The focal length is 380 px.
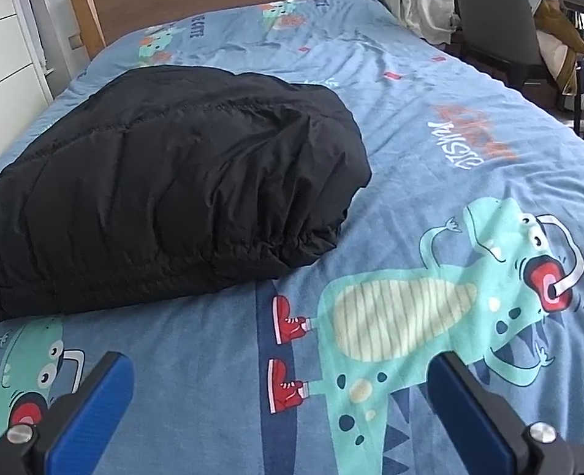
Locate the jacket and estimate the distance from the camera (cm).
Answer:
(163,189), 33.4 cm

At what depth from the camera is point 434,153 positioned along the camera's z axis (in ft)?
1.645

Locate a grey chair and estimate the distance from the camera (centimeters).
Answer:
(495,5), 104.9 centimeters

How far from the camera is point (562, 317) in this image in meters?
0.286

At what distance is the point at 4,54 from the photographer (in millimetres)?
1219

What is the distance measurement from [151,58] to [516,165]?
55.31 inches

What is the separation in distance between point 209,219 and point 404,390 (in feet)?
0.715

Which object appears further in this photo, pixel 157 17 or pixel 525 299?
pixel 157 17

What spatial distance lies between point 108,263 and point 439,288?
315mm

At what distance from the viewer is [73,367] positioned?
0.339 metres

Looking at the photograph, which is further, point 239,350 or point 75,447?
point 239,350

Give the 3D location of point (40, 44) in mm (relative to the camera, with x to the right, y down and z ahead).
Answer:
(-1394, -1095, 1553)

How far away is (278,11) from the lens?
1.391 metres

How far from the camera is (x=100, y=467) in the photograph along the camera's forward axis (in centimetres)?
25.6

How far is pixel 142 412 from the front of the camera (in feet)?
0.964

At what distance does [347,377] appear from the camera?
28.9 centimetres

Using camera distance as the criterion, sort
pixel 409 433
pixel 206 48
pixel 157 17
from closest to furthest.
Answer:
pixel 409 433, pixel 206 48, pixel 157 17

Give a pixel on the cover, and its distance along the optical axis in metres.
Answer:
(500, 153), 0.483 metres

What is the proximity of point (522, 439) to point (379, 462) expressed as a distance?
21.1 centimetres

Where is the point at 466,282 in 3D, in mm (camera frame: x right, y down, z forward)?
(165, 41, 328)
